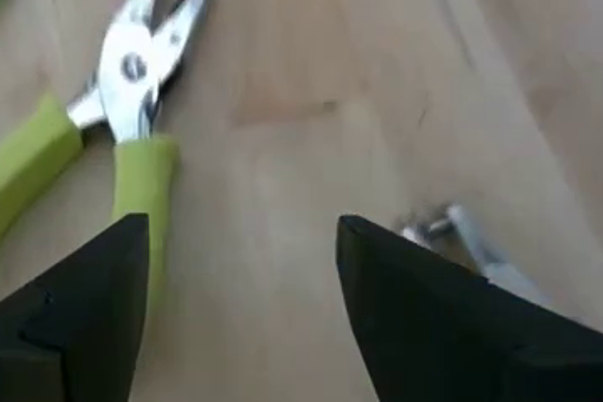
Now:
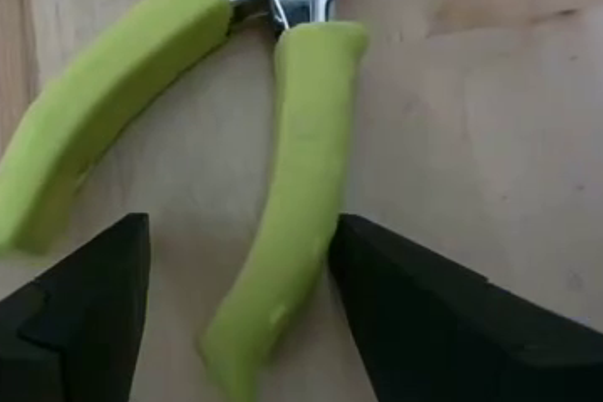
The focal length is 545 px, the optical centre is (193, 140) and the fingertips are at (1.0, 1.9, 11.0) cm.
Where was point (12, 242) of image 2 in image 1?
out of view
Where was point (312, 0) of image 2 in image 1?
[137, 121]
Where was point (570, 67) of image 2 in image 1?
[330, 147]
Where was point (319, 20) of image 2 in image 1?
[142, 136]
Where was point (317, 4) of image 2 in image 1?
[141, 123]
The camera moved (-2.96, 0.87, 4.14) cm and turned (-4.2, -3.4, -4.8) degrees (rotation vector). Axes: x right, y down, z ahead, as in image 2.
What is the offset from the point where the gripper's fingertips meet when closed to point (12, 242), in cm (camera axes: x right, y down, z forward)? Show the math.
Same point in image 1: out of view, so can't triangulate
Depth ≈ 10.0 cm
Right of the camera = (x - centre x) × depth / focal length = (12 - 193) × 10.0 / 545 = -3.3 cm
Down from the camera = (y - centre y) × depth / focal length = (242 - 140) × 10.0 / 545 = 1.9 cm
From the fingertips = (right, down, depth) - fingertips = (-3.3, 1.9, 10.0) - (1.0, 1.9, 11.0) = (-4.3, 0.0, -1.0) cm
Between the fingers? maybe
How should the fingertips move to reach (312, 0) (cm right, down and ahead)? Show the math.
Same point in image 1: (137, 121)
Lens distortion: small
With the camera's turn undone = (137, 121) rotated by (4.2, 3.4, 4.8) degrees = (173, 78)
Parallax in x = 173 - 312 = -139 px
Pixels from centre = 173 - 193 = -20 px
Depth = (focal length × move right - pixels from centre × move ahead) / parallax = (545 × (-2.96) - (-20) × 4.14) / (-139) = (-1613.2 - (-82.8)) / (-139) = -1530.4 / (-139) = 11.0 cm
Right of the camera = (x - centre x) × depth / focal length = (312 - 193) × 11.0 / 545 = 2.4 cm
Down from the camera = (y - centre y) × depth / focal length = (0 - 140) × 11.0 / 545 = -2.8 cm
From the fingertips = (right, down, depth) - fingertips = (2.4, -2.8, 11.0) - (1.0, 1.9, 11.0) = (1.4, -4.7, 0.0) cm
Between the fingers? no
